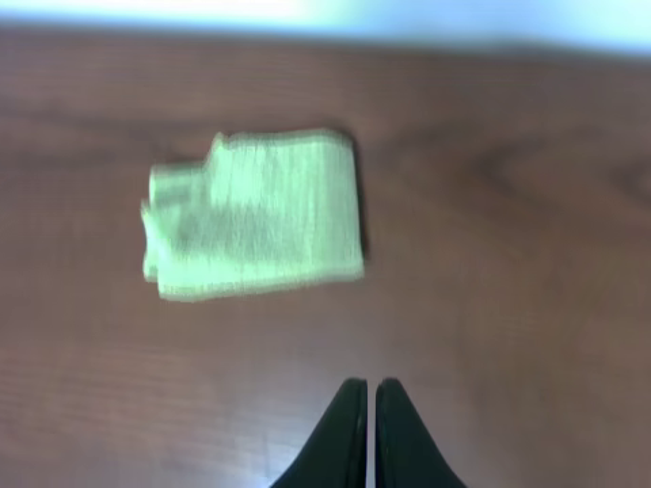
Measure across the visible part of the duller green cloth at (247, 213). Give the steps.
Real size ~ 16.4 cm
Edge pixels: (143, 223), (357, 204)
Size in pixels = sqrt((357 - 143)**2 + (223 - 204)**2) = 215 px
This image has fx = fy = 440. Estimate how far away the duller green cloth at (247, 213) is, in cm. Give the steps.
Distance from the camera = focal length * real size / size in pixels = 440 * 16.4 / 215 = 33.6 cm
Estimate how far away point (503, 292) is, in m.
0.345
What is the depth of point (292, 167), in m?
0.332
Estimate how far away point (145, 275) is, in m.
0.357
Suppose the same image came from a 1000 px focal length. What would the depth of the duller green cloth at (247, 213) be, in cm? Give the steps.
Distance from the camera = focal length * real size / size in pixels = 1000 * 16.4 / 215 = 76.3 cm
